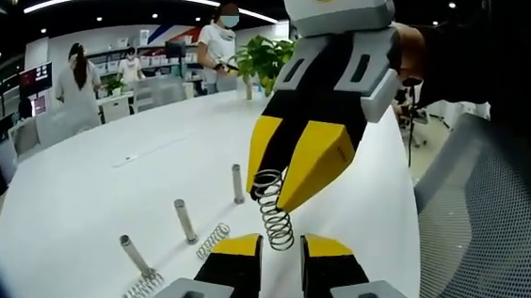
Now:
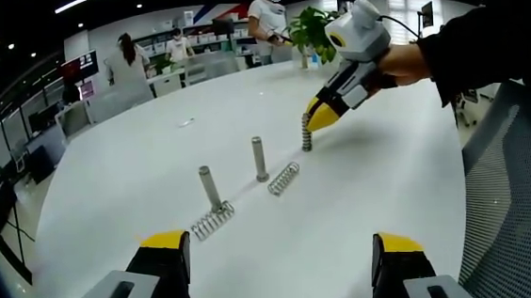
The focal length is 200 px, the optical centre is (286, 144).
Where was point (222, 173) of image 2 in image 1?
[152, 230]
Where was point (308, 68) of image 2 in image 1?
[252, 99]
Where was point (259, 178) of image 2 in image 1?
[188, 239]
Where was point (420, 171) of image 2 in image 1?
[367, 222]
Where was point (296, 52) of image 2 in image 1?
[240, 82]
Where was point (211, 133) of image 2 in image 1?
[144, 178]
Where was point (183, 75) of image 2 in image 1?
[131, 99]
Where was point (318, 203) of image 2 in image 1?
hidden
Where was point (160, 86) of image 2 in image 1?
[109, 110]
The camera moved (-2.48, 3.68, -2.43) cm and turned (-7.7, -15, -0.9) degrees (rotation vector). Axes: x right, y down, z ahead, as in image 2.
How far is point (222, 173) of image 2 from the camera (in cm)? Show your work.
In image 1: (152, 230)
Lens distortion: too large to triangulate
Estimated depth ≈ 26.9 cm
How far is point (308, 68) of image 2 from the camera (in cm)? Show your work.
In image 1: (252, 99)
Lens distortion: small
With the camera's turn undone = (252, 99) rotated by (7.7, 15, 0.9) degrees = (305, 70)
Shift in x = 305 − 308 = -3 px, too small to triangulate
Estimated depth ≈ 108.3 cm
